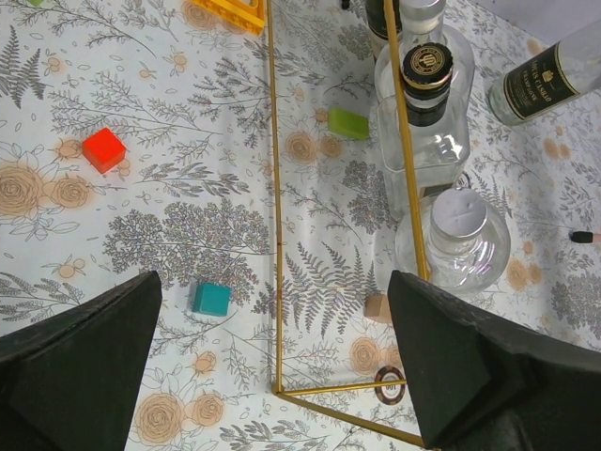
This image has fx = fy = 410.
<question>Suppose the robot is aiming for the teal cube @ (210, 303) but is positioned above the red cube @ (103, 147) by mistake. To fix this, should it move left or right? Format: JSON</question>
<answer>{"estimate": "right"}</answer>
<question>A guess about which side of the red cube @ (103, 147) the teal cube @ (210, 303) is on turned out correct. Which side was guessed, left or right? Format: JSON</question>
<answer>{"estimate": "right"}</answer>
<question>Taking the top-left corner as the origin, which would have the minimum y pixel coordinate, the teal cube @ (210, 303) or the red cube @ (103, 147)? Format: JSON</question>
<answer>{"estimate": "the red cube"}</answer>
